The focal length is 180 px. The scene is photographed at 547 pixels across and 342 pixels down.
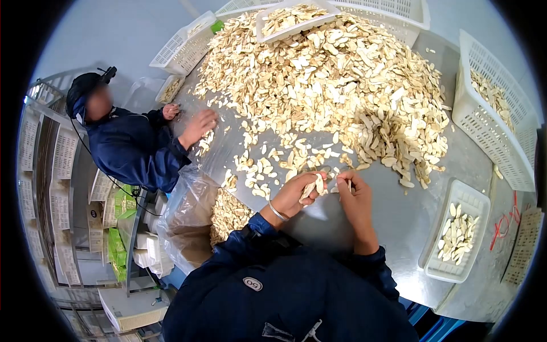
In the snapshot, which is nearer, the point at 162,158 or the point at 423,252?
the point at 423,252

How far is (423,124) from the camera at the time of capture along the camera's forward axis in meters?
0.34

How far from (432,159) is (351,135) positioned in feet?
0.83

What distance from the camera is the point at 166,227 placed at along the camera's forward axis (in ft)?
2.25

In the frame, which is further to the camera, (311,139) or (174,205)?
(174,205)

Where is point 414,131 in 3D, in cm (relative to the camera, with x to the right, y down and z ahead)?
(33.2, -9.5, 34.1)

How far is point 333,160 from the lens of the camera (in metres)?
0.45

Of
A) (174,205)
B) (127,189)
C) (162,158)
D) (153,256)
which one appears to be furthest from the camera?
(153,256)

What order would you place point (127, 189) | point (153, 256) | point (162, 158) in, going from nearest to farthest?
point (162, 158) → point (127, 189) → point (153, 256)

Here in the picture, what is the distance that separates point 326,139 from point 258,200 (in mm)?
260

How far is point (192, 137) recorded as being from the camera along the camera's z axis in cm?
60.4

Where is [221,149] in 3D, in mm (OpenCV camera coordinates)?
(-215, -68, 587)

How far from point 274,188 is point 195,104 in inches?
23.98

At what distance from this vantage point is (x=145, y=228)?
1323mm

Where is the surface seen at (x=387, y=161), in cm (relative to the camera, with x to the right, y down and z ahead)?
(27.2, -1.9, 39.5)

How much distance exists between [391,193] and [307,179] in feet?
0.75

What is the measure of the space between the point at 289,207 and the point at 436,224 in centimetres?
40.5

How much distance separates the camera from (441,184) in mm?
332

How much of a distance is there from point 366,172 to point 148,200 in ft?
6.91

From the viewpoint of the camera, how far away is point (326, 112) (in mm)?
457

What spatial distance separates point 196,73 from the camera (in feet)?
2.77

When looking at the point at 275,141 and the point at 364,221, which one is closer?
the point at 364,221

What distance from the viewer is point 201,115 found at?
0.61 metres
